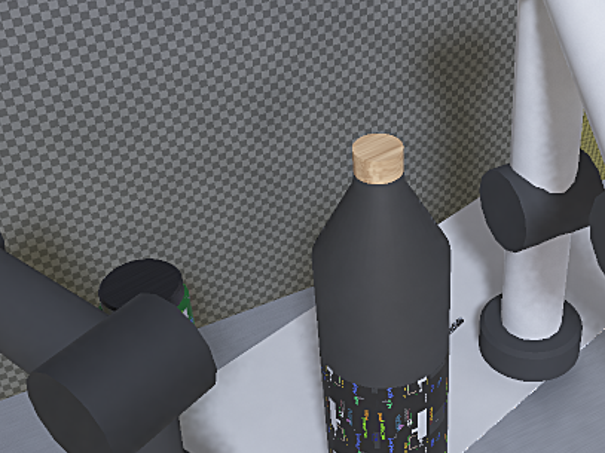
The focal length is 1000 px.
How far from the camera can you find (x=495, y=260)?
0.97 m

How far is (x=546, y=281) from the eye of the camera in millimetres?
792

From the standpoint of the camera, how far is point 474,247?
98.9 centimetres

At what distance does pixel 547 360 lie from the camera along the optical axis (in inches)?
32.30

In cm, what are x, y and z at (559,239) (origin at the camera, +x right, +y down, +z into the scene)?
(20.1, 1.1, 76.9)

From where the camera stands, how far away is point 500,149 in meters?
1.40

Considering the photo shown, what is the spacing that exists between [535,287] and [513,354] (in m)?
0.07

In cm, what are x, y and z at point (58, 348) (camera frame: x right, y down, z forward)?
(-12.1, 6.1, 51.5)

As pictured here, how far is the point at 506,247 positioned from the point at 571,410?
15.5cm

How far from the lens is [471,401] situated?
830 millimetres

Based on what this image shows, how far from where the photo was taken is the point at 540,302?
31.68 inches

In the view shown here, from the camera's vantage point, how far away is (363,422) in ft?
2.19

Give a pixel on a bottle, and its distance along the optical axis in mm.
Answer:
(384, 345), 618 mm
